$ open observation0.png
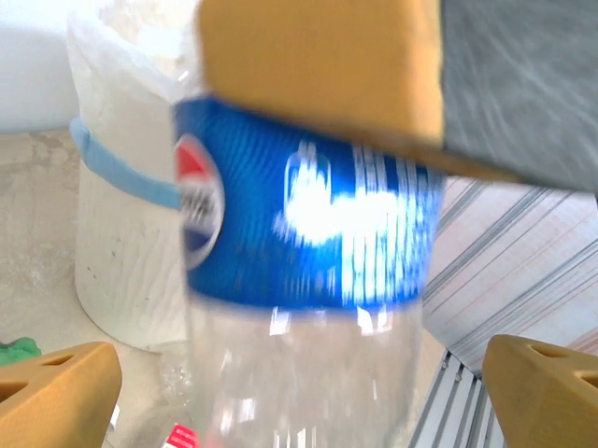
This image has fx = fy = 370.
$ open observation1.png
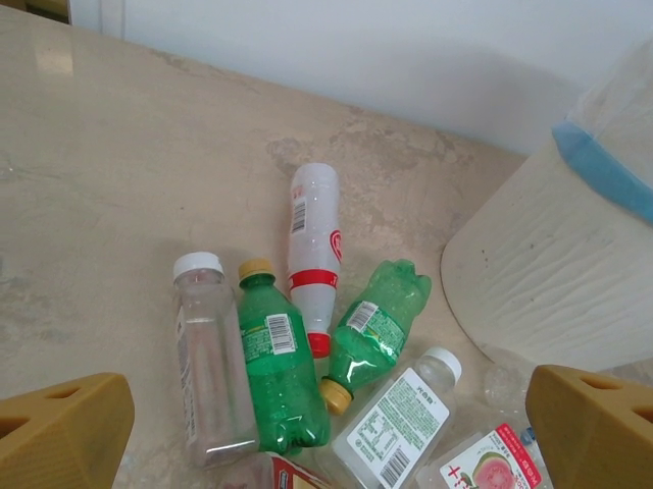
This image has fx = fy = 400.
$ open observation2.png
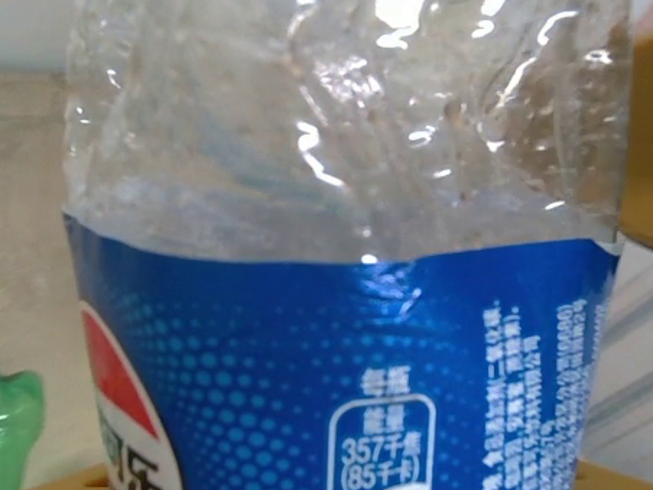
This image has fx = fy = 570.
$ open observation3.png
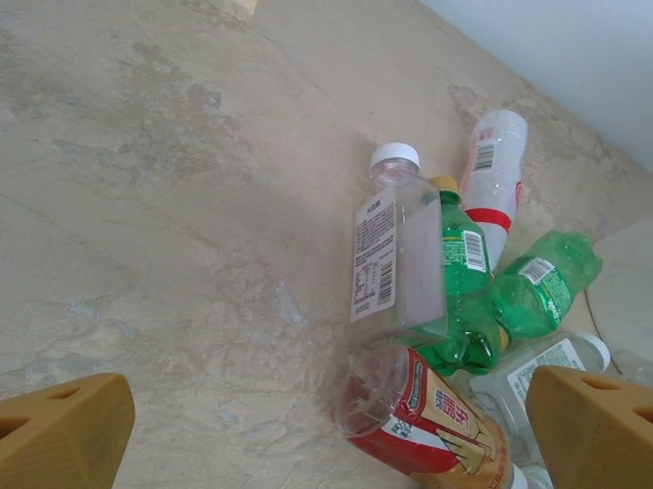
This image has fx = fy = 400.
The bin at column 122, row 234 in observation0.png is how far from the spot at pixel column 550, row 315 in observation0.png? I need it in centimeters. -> 66.8 cm
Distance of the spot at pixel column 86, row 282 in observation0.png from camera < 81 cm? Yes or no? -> yes
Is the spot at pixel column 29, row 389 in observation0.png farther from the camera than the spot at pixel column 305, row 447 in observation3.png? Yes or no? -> no
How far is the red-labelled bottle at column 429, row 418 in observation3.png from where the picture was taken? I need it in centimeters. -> 21.5 cm
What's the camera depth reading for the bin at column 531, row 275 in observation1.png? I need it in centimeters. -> 37.4 cm
